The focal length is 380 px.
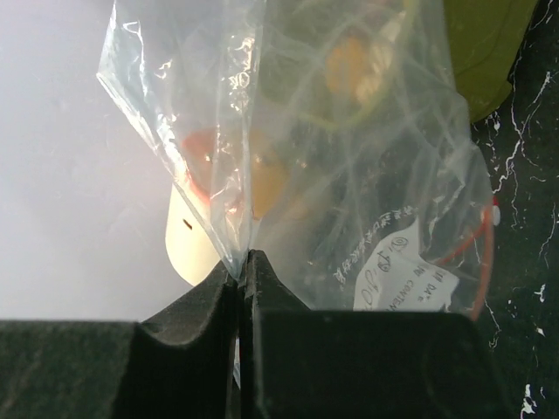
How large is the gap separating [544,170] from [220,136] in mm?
319

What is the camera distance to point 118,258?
70.8 centimetres

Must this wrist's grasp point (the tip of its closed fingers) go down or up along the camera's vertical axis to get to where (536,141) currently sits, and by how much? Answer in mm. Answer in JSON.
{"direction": "up", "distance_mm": 80}

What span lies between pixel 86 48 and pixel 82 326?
2.385ft

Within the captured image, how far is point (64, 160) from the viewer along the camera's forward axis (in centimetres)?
63.9

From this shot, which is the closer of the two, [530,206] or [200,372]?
[200,372]

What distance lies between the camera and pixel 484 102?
361 mm

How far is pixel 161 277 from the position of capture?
752mm

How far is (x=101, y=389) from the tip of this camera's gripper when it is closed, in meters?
0.12

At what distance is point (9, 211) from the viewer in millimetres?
615

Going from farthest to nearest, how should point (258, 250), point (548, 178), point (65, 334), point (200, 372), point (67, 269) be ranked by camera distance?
point (67, 269)
point (548, 178)
point (258, 250)
point (200, 372)
point (65, 334)

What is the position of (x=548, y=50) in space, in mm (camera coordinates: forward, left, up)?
(344, -238, 141)

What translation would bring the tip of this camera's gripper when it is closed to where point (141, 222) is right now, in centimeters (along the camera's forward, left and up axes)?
(56.8, 25.0, -0.6)

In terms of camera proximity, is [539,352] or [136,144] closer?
[539,352]

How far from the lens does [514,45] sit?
339mm

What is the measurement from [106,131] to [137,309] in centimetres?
35.0

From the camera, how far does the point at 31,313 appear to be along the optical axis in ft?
2.15

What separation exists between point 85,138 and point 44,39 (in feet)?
0.54

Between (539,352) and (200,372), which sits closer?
(200,372)

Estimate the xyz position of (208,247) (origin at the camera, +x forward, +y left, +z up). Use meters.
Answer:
(0.519, 0.099, -0.052)

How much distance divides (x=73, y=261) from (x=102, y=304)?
0.331ft

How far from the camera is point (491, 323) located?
38.7 centimetres

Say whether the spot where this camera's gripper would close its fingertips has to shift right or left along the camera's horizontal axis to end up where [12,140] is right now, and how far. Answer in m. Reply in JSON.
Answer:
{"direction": "left", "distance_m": 0.425}

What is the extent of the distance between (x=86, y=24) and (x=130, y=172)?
0.843ft

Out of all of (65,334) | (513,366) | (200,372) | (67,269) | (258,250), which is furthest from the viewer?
(67,269)

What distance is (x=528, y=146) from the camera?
358 mm

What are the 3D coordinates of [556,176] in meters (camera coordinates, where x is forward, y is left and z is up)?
(0.337, -0.240, 0.028)
